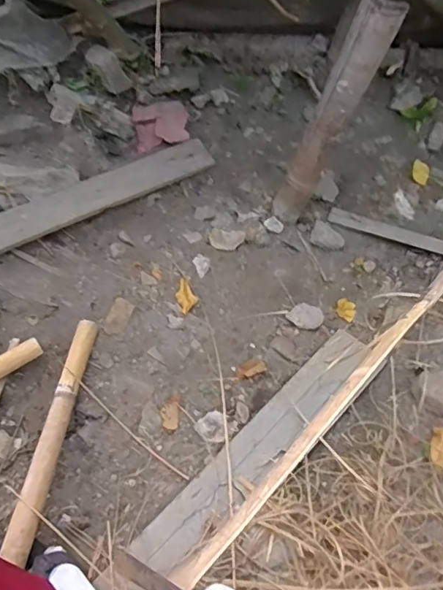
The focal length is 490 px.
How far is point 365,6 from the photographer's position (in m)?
0.787

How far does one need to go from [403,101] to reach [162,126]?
597 millimetres

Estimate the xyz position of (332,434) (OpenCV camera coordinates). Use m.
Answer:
(0.196, 0.252, 0.893)

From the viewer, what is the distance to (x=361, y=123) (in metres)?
1.288

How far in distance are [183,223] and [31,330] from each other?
1.325 ft

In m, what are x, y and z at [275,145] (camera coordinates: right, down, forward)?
(0.121, -0.348, 1.220)

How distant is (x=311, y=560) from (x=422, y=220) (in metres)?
0.769

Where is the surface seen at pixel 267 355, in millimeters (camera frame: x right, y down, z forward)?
(86, 119, 964)

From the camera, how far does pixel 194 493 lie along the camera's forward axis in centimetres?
79.6

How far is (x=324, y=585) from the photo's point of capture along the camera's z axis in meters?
0.693

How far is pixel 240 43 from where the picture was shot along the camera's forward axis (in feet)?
4.289

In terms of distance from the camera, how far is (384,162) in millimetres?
1236

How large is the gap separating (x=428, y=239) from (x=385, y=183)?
17.9 cm

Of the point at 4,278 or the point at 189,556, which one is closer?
the point at 189,556

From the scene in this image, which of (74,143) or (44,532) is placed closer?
(44,532)

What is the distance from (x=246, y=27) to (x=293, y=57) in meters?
0.148

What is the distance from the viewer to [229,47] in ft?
4.290

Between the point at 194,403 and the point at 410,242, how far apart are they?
58.1 cm

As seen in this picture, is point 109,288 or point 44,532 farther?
point 109,288

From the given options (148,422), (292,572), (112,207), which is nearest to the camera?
(292,572)

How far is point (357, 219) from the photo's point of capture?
44.38 inches

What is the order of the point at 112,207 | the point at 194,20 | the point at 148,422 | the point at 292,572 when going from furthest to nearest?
the point at 194,20 > the point at 112,207 > the point at 148,422 > the point at 292,572

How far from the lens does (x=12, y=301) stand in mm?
959
